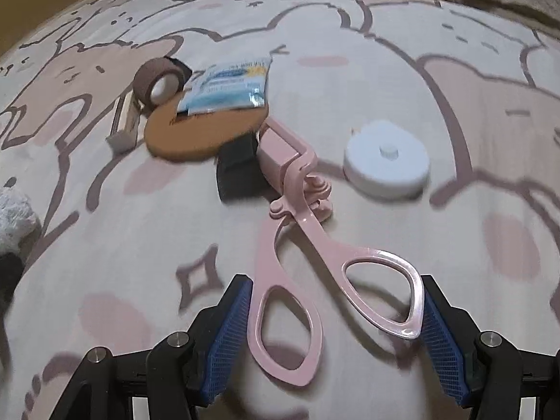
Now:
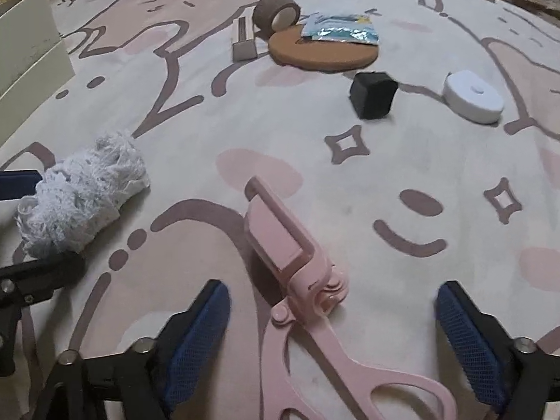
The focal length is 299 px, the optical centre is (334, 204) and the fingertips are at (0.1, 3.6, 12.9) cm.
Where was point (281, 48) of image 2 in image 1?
[150, 137]
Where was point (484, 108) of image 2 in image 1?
[397, 181]
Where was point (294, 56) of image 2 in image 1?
[161, 147]
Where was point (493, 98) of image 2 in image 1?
[413, 160]
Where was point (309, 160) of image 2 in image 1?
[157, 306]
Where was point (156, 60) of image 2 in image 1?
[54, 156]
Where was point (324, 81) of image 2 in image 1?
[190, 178]
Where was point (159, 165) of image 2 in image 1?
[40, 311]
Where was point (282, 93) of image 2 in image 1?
[144, 204]
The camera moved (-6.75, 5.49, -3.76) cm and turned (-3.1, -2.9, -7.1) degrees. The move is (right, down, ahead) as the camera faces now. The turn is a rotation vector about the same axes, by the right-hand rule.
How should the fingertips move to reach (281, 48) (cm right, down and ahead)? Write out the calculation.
Same point in image 1: (150, 137)
Lens distortion: too large to triangulate
Depth by eye ~ 22.1 cm
Right of the camera ~ -4.4 cm
Down from the camera ~ -12.9 cm
Offset = (right, down, depth) - fingertips = (-4.4, -12.9, 22.1) - (0.1, 3.6, 12.9) = (-4.5, -16.5, 9.2) cm
Between the fingers? no
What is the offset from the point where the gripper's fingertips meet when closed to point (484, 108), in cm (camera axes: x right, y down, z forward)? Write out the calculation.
Same point in image 1: (397, 181)
Lens distortion: too large to triangulate
Depth by eye ~ 19.2 cm
Right of the camera ~ 11.1 cm
Down from the camera ~ -7.1 cm
Offset = (right, down, depth) - fingertips = (11.1, -7.1, 19.2) - (0.1, 3.6, 12.9) = (11.0, -10.7, 6.3) cm
Between the fingers? no
